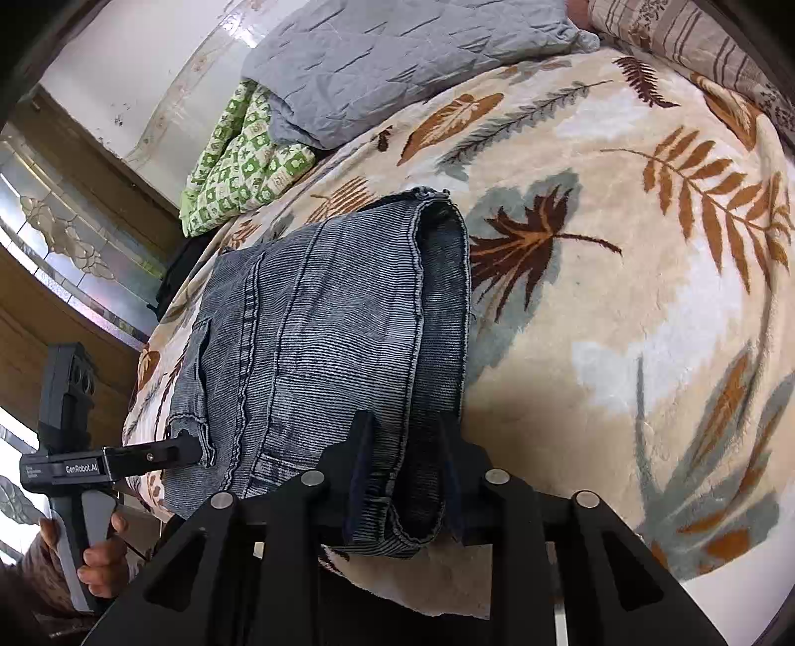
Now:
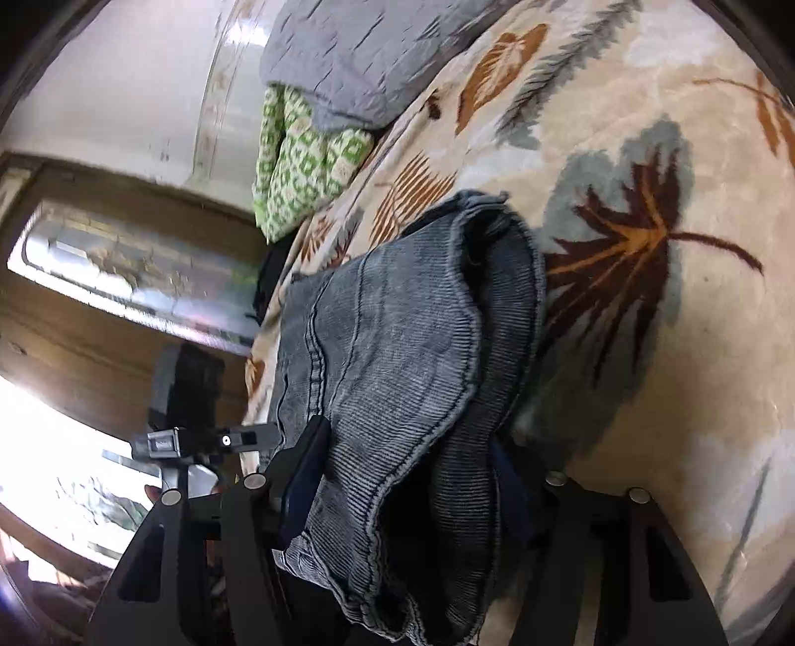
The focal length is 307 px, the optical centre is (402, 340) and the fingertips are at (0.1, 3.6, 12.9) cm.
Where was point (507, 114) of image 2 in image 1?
[449, 153]
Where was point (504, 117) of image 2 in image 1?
[445, 155]
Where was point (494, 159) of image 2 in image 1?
[432, 181]
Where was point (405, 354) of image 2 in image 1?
[354, 292]
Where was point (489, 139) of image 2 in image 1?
[430, 168]
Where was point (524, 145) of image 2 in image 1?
[457, 176]
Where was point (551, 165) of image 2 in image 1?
[474, 192]
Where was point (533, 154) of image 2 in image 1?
[462, 183]
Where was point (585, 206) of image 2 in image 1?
[495, 219]
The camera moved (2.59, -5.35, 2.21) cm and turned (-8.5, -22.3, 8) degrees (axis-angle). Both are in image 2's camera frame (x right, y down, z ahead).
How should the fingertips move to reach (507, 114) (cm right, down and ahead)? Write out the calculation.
In image 1: (449, 153)
Lens distortion: too large to triangulate
Depth ≈ 16.4 cm
Right of the camera ≈ 7.4 cm
Down from the camera ≈ -16.0 cm
Offset = (right, down, depth) - fingertips = (7.4, -16.0, 16.4) - (0.1, 3.6, 12.9) = (7.3, -19.6, 3.5) cm
Between the fingers? no
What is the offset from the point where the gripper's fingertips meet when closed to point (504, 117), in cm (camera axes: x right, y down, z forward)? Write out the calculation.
In image 1: (445, 155)
Lens distortion: too large to triangulate
Depth ≈ 16.3 cm
Right of the camera ≈ 7.0 cm
Down from the camera ≈ -15.5 cm
Offset = (right, down, depth) - fingertips = (7.0, -15.5, 16.3) - (0.1, 3.6, 12.9) = (6.9, -19.1, 3.4) cm
Between the fingers? no
